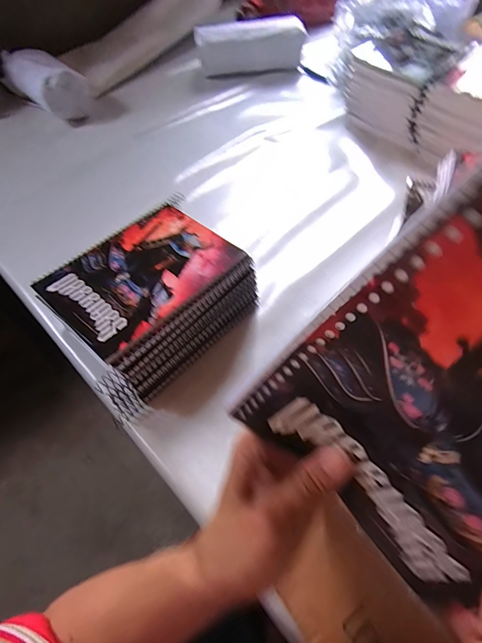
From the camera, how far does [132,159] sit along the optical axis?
0.810 metres

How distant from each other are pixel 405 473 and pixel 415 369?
0.058 m

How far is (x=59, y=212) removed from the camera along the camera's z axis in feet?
3.423

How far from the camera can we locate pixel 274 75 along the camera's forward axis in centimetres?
89.4

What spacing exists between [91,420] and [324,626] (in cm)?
112.3

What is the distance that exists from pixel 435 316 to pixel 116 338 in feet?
1.015

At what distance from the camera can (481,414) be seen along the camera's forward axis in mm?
126

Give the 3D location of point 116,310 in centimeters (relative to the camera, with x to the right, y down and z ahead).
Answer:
(-13.0, -1.2, 38.3)

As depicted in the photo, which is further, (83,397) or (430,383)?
(83,397)

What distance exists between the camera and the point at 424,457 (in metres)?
0.151

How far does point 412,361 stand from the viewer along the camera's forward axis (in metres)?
0.133

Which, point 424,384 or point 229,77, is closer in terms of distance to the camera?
point 424,384

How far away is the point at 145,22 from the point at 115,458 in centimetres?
130.6

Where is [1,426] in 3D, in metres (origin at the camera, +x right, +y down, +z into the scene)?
(-0.769, 0.337, 1.178)

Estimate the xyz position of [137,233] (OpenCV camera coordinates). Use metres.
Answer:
(-0.128, -0.108, 0.453)

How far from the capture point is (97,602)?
10.17 inches

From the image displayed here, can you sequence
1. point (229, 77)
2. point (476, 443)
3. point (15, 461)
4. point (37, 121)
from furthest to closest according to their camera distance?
point (15, 461) > point (229, 77) > point (37, 121) > point (476, 443)

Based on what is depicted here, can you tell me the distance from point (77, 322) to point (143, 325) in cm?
6.9

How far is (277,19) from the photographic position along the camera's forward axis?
0.841m

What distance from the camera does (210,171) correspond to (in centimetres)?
67.2

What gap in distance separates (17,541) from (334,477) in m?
1.303

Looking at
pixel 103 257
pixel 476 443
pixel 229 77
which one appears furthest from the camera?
pixel 229 77

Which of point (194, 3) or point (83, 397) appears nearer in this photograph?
point (194, 3)
